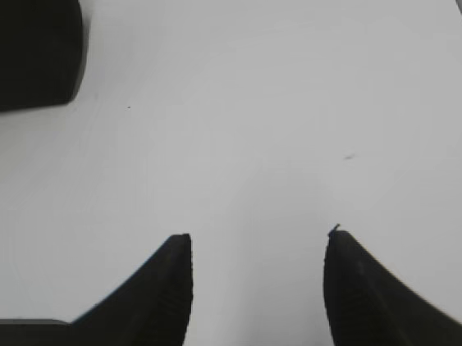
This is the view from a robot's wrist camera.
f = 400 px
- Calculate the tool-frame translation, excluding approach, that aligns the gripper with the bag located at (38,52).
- 201 millimetres to the left, then 27 millimetres up
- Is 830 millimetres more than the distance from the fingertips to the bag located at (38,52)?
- yes
